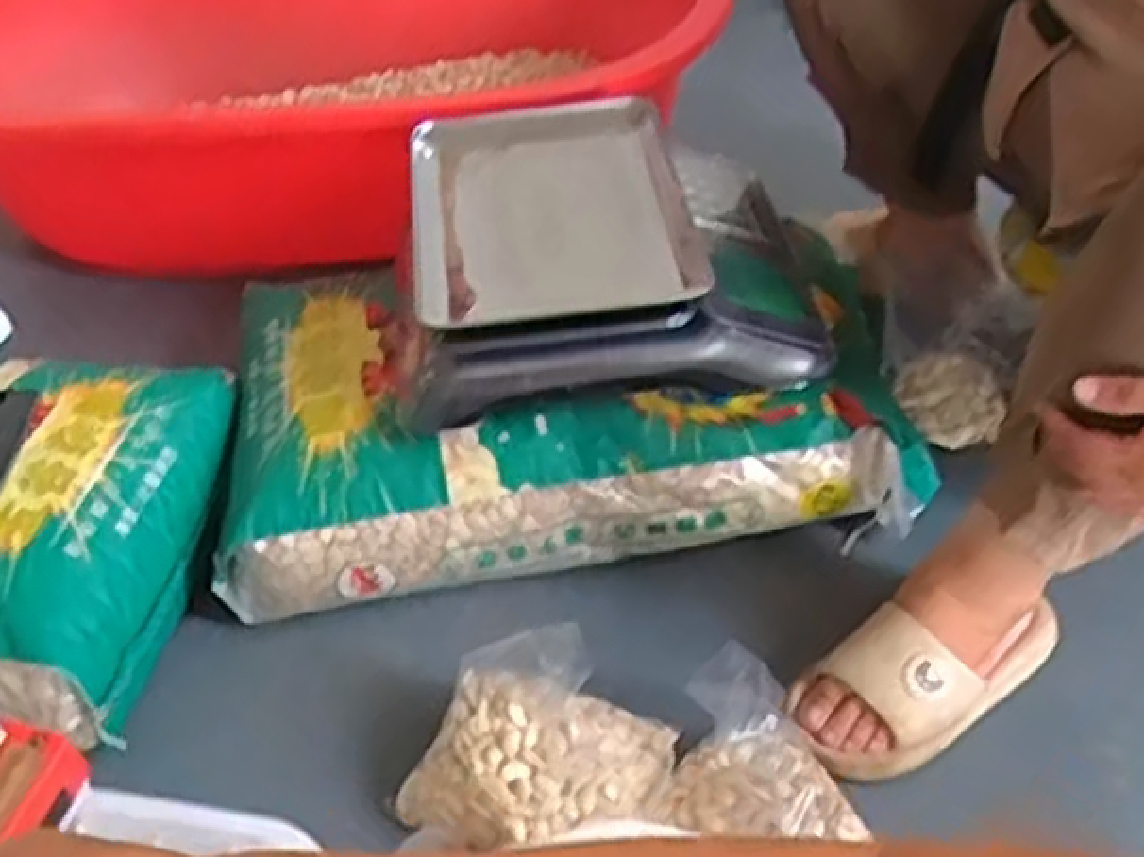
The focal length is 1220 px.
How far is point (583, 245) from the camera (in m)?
1.028
